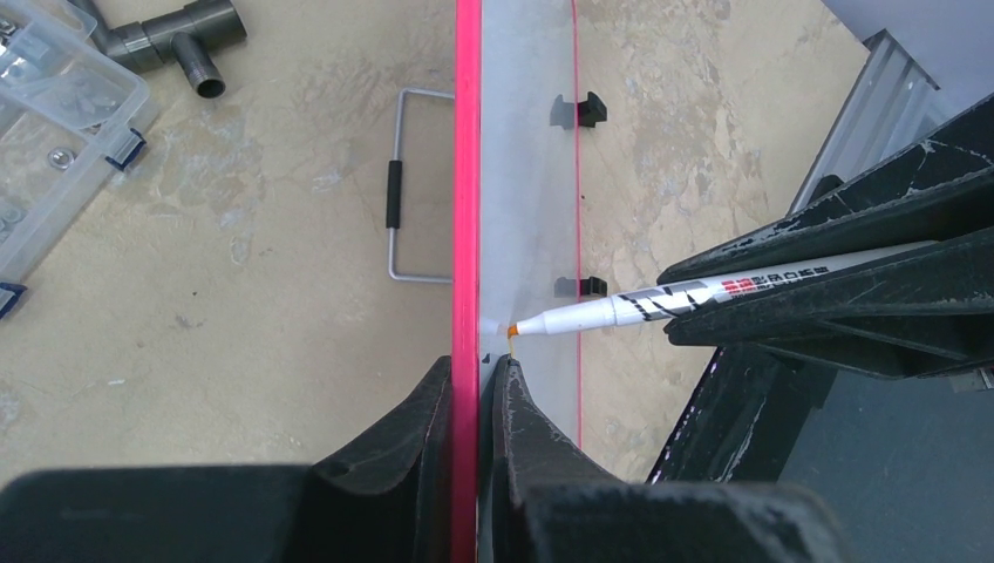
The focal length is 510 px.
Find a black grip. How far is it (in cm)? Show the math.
Pixel: (395, 175)
Edges: (392, 228), (395, 160)
Span in pixels = sqrt((395 - 392)**2 + (228 - 160)**2) = 68 px
Real span ~ 5.3 cm
Distance from the camera = focal length * real span / span in pixels = 510 * 5.3 / 68 = 39.8 cm
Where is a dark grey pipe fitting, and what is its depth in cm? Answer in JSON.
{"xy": [140, 43], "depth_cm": 32.9}
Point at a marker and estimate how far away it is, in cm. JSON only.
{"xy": [664, 302], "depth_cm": 14.4}
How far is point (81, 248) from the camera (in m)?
0.326
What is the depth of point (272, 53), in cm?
37.2
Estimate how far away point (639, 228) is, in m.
0.451
